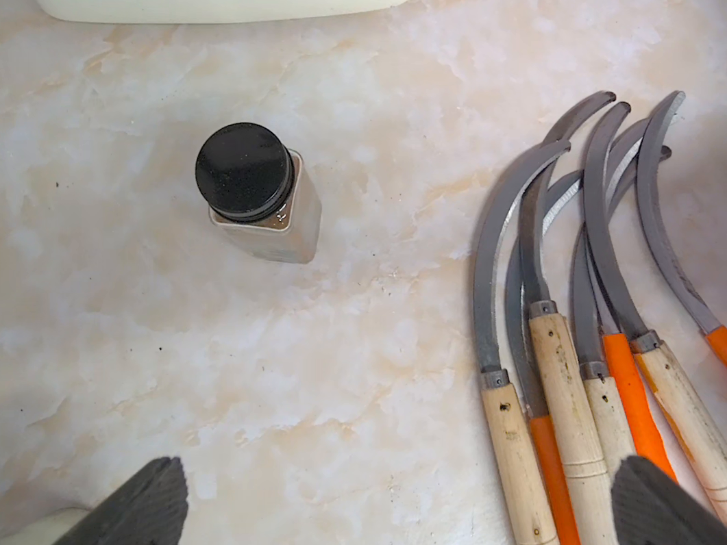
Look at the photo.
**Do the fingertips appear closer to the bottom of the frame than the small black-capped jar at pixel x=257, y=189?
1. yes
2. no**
1

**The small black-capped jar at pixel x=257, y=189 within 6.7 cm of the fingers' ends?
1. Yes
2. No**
2

